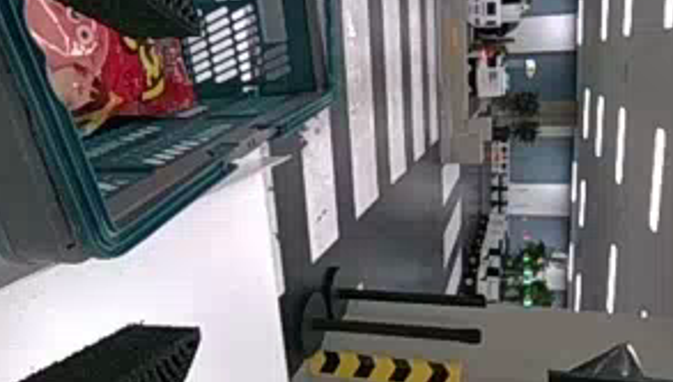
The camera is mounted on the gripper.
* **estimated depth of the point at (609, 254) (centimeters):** 825
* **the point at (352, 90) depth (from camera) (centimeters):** 320
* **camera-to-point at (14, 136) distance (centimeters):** 19
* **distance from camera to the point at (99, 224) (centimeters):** 21
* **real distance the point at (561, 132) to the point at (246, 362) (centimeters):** 1331
